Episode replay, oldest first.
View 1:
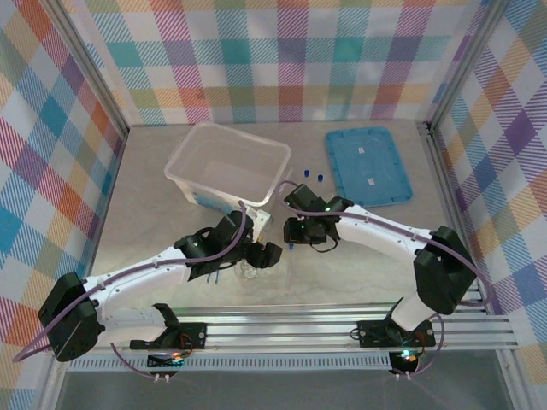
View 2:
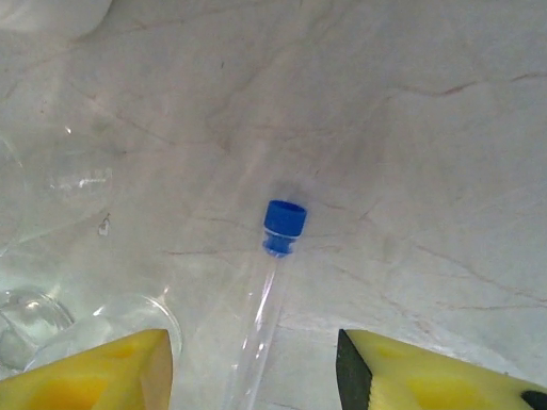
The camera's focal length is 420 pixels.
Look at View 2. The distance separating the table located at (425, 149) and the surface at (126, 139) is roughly 12.4 cm.
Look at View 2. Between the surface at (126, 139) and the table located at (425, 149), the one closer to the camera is the table located at (425, 149).
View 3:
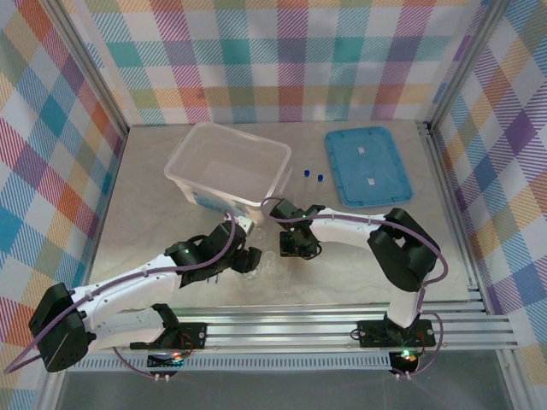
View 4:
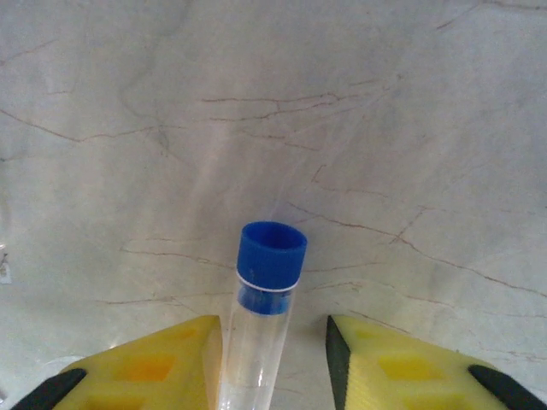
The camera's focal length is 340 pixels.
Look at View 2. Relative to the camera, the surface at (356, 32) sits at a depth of 15.5 cm.
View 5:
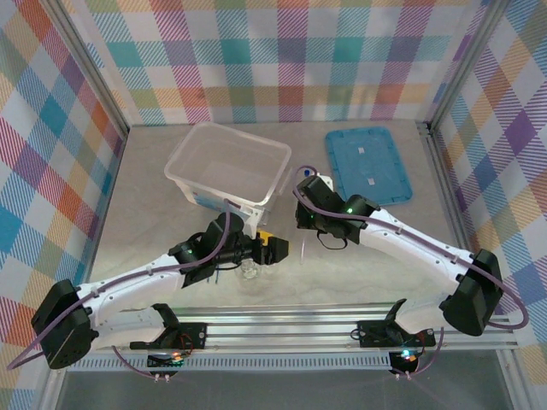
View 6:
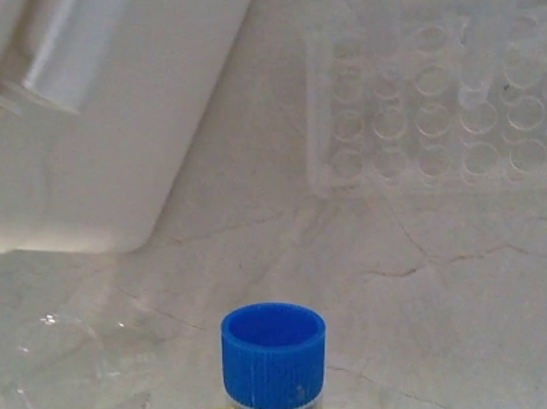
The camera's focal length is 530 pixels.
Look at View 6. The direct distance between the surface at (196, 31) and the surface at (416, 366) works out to 19.1 cm.
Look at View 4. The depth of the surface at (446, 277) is 8.2 cm.
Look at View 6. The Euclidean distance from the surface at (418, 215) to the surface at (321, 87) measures 7.8 cm.
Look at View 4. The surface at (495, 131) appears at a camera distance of 7.0 cm.
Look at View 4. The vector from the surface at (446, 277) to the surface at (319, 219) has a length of 3.4 cm.
